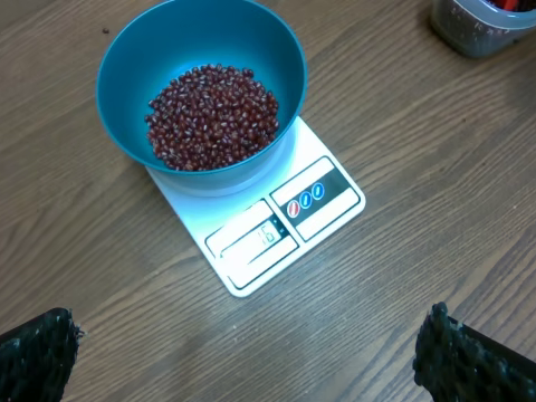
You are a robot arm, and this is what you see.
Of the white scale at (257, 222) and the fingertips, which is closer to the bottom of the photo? the fingertips
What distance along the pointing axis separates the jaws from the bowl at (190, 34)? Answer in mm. roughly 301 mm
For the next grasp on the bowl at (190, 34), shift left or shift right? left
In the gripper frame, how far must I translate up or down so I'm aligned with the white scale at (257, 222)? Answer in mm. 91 mm down
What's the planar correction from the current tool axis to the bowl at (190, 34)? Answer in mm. 58 mm left, then 65 mm up
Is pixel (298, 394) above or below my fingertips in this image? below
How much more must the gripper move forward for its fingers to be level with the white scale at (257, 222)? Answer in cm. roughly 21.9 cm
